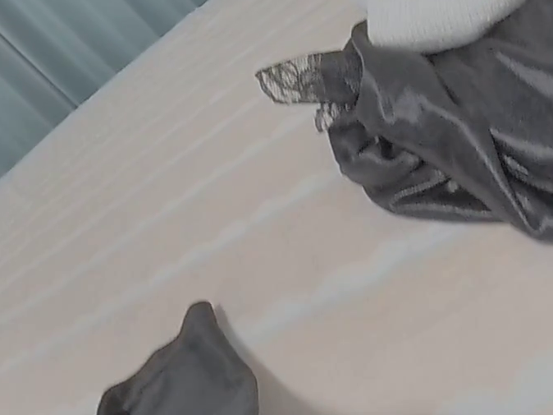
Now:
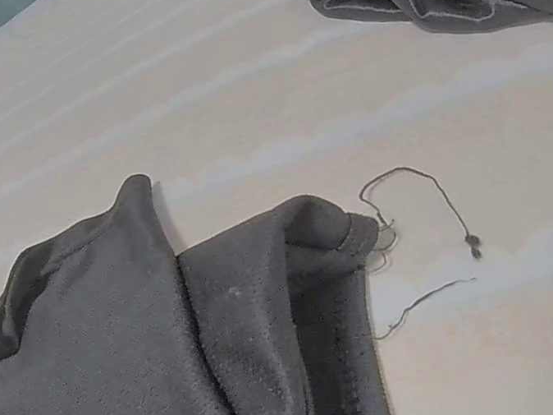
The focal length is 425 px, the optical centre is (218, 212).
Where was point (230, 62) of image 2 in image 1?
[282, 285]
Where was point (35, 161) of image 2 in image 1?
[63, 394]
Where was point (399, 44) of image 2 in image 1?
[509, 268]
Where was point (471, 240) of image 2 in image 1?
out of view
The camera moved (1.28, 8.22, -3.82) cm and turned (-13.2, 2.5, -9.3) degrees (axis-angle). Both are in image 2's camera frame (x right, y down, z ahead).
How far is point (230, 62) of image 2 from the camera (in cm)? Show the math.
Same point in image 1: (282, 285)
Lens distortion: small
Corrected for the turn = (282, 285) rotated by (13.2, -2.5, 9.3) degrees = (258, 194)
Parallax in y = 194 - 62 = 132 px
Pixels from centre = 194 - 212 = -18 px
Depth = (focal length * move down - pixels from centre * move ahead) / parallax = (425 * 8.22 - (-18) * (-3.82)) / 132 = (3493.5 - 68.76) / 132 = 3424.74 / 132 = 25.9 cm
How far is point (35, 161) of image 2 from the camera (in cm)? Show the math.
Same point in image 1: (63, 394)
Lens distortion: too large to triangulate
Estimated depth ~ 32.4 cm
